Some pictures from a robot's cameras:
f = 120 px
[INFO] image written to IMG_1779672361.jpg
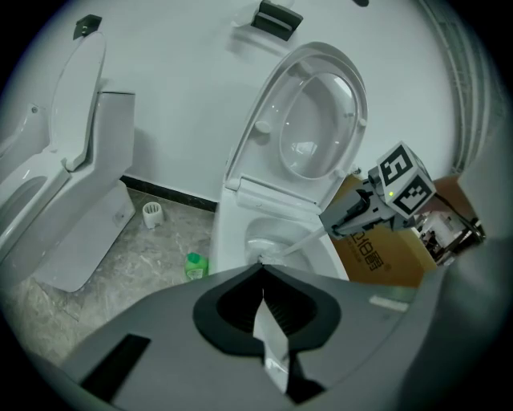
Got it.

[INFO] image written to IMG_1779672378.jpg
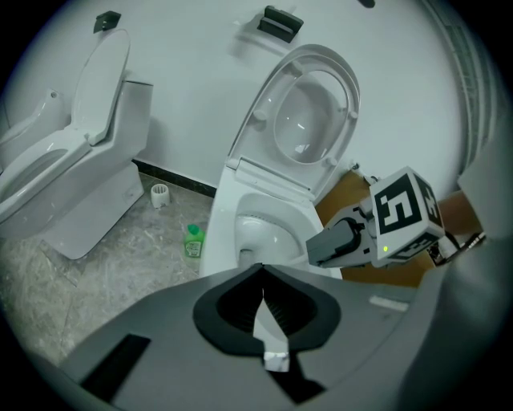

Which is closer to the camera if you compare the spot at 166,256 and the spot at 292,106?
spot at 292,106
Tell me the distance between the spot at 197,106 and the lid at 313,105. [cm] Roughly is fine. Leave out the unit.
55
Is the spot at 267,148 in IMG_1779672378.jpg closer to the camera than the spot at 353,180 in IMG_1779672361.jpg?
yes
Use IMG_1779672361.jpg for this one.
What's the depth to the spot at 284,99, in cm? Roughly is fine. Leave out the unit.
23
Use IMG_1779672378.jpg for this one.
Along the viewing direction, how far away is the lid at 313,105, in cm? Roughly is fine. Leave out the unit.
34
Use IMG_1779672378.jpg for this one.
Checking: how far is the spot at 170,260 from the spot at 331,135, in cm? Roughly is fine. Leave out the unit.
85
